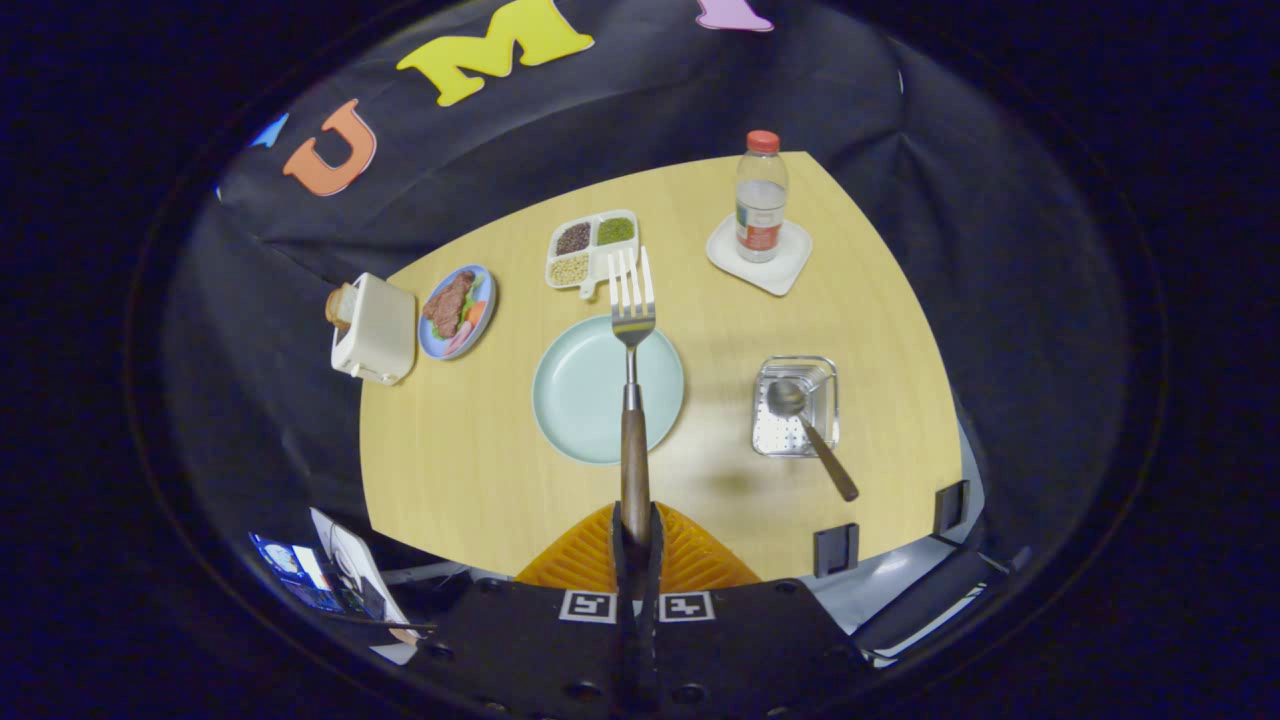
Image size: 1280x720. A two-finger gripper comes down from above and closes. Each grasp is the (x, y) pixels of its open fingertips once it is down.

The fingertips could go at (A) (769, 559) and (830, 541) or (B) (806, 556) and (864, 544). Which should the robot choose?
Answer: B

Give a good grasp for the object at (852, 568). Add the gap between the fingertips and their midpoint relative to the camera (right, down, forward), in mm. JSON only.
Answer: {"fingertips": [[805, 559], [863, 543]], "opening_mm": 75, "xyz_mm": [215, 247, 260]}

